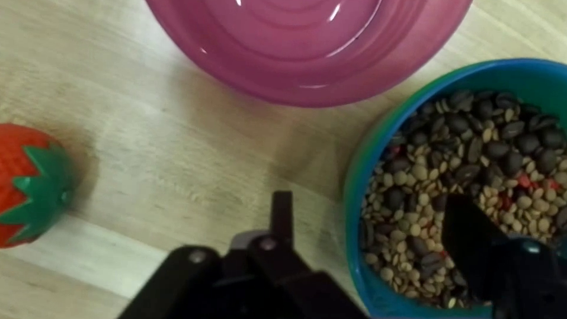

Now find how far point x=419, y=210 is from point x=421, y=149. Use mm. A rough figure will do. 26 mm
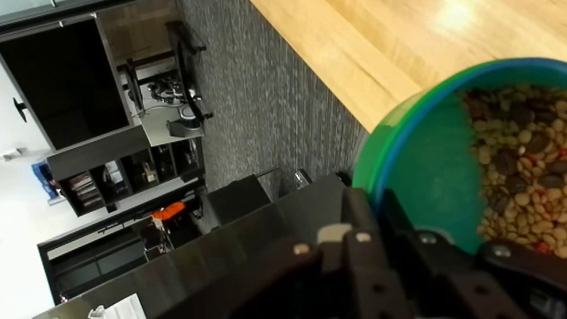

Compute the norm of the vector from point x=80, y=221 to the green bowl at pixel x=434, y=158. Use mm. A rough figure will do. 5199 mm
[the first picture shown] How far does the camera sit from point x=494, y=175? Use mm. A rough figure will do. 176 mm
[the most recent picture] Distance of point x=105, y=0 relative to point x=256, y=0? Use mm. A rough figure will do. 2827 mm
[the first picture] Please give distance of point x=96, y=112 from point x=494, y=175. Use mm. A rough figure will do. 166 mm
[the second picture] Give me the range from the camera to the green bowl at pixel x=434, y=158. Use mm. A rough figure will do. 200 mm
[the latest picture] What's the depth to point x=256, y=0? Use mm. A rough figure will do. 571 mm
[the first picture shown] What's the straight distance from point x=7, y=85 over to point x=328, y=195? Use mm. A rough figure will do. 141 mm
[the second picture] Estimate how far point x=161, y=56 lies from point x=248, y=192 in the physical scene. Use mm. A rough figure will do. 1836 mm
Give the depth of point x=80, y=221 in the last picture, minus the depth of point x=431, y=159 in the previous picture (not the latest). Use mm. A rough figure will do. 4637 mm
